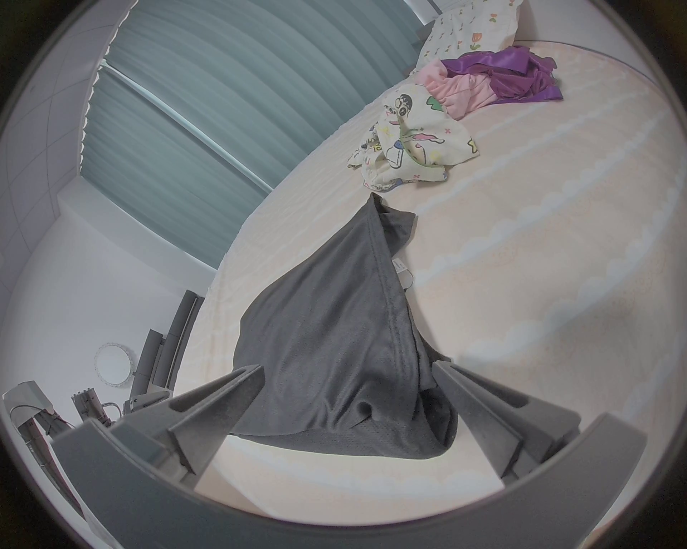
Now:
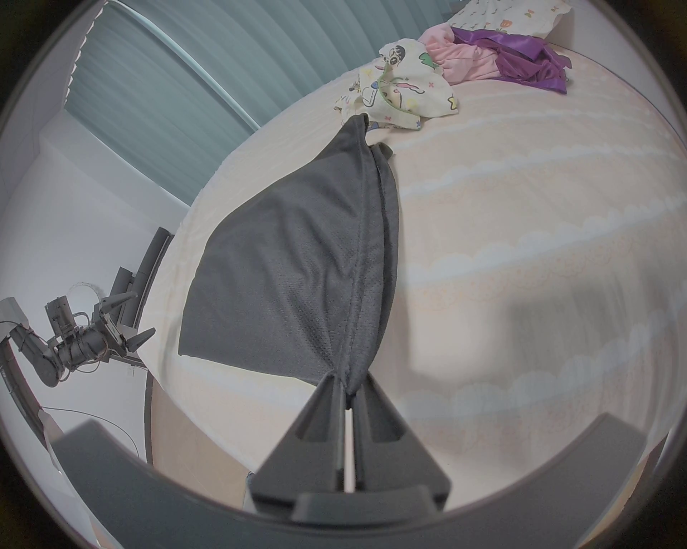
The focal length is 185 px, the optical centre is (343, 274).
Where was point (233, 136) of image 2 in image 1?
[248, 199]
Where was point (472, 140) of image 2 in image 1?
[505, 184]
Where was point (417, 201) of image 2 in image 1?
[474, 267]
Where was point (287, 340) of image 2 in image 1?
[369, 438]
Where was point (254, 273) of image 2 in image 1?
[312, 363]
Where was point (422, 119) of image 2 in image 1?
[446, 168]
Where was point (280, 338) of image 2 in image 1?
[359, 435]
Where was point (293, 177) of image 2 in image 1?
[332, 253]
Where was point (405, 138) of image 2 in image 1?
[435, 192]
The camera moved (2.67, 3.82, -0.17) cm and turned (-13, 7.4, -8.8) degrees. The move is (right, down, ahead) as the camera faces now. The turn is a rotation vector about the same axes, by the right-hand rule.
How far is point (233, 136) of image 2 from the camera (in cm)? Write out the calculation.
Match in image 1: (248, 199)
Lens distortion: too large to triangulate
Depth by eye ≈ 125.9 cm
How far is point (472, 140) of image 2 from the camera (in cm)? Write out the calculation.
Match in image 1: (505, 184)
Lens distortion: too large to triangulate
Depth by eye ≈ 13.2 cm
